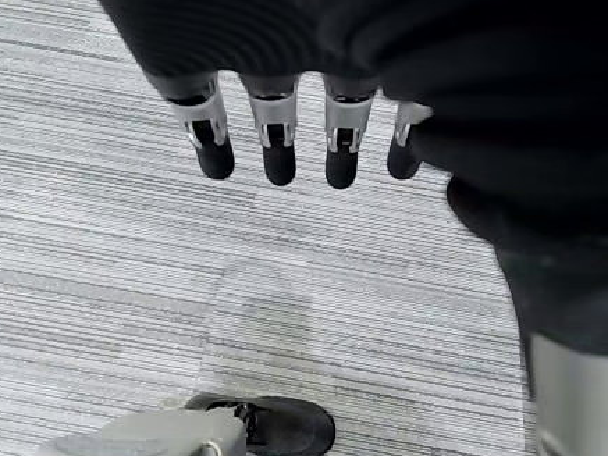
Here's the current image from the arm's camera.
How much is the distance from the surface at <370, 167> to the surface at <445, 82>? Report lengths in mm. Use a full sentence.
distance from the surface at <370, 167> to the surface at <445, 82> is roughly 637 mm
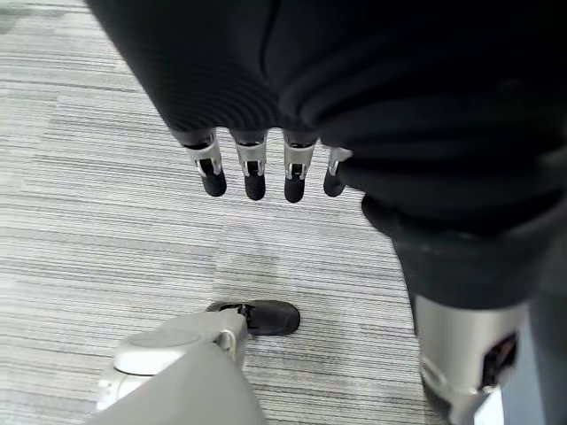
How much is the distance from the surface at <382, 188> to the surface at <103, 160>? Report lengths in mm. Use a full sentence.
distance from the surface at <382, 188> to the surface at <103, 160> is roughly 732 mm
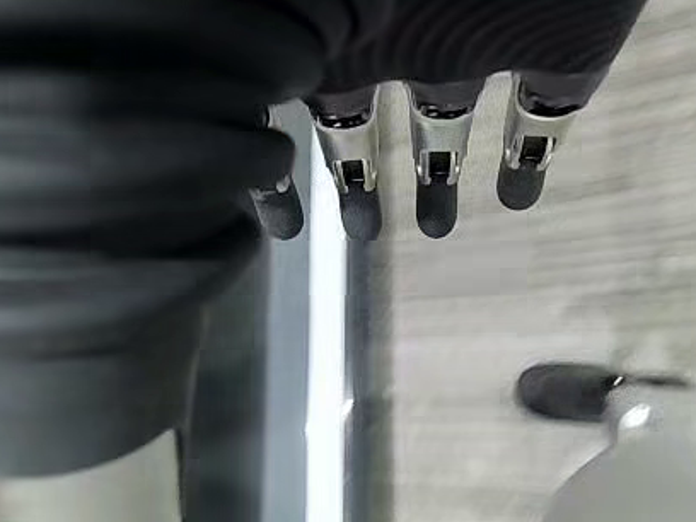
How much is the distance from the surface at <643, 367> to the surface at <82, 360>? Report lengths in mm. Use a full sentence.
distance from the surface at <643, 367> to the surface at <82, 360> is roughly 602 mm
